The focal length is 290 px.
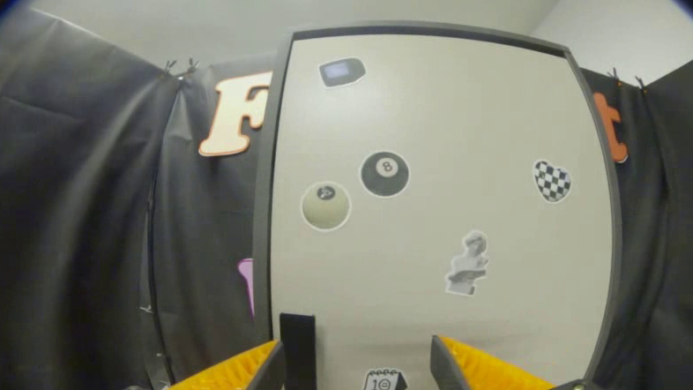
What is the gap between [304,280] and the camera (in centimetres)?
23.9

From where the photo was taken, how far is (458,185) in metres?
0.240

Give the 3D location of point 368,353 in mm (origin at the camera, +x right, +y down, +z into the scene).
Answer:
(18, 158, 217)

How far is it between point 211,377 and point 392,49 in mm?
348

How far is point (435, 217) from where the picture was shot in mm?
237

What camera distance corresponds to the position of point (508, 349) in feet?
0.652

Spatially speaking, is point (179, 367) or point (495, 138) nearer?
point (495, 138)

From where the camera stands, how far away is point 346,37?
0.291 m

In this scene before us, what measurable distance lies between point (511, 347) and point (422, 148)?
229 mm

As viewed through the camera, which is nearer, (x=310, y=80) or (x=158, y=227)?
(x=310, y=80)

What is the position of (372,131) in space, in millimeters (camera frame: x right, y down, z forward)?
(23, -67, 260)

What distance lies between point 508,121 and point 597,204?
137mm

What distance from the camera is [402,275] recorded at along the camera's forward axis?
9.04 inches

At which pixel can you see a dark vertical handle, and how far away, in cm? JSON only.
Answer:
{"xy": [299, 368], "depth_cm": 21.1}

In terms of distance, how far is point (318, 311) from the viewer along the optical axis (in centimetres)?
23.1

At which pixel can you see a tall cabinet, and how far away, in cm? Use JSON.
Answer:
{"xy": [438, 252], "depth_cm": 23.0}

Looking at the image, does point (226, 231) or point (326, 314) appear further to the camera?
point (226, 231)

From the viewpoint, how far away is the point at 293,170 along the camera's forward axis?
26.3cm

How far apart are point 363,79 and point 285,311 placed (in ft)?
0.874
